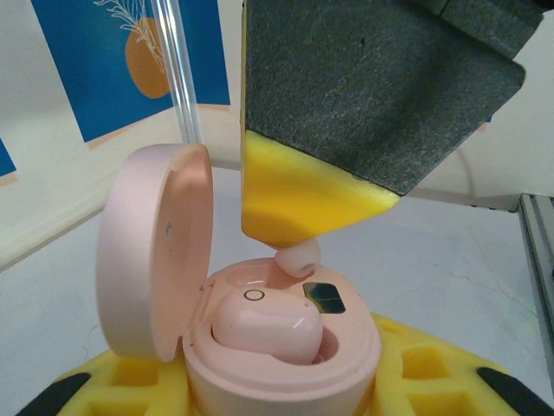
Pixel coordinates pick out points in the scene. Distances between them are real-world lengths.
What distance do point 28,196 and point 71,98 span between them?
0.183m

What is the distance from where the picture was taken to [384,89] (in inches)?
2.39

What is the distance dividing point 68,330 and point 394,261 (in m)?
0.430

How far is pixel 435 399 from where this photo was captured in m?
0.056

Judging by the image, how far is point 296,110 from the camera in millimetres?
61

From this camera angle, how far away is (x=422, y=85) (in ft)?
0.200

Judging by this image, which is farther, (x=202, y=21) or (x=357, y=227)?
(x=202, y=21)

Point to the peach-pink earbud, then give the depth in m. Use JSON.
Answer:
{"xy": [295, 257], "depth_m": 0.088}

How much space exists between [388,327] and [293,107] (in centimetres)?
5.1

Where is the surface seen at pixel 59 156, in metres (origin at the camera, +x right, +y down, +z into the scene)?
(-0.380, -0.089, 0.587)

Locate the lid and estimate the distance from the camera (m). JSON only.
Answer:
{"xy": [151, 250], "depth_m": 0.048}

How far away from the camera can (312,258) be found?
9.0 centimetres

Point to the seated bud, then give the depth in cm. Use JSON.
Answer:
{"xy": [263, 324], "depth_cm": 6.0}

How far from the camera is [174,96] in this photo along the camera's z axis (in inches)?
31.84

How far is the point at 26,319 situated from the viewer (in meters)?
0.430

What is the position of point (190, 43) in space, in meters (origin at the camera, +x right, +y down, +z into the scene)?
(-0.196, -0.367, 0.759)

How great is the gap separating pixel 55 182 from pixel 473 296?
0.670 m

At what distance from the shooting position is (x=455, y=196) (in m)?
0.665

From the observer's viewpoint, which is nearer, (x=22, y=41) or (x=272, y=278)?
(x=272, y=278)

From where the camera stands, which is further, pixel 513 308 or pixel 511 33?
pixel 513 308
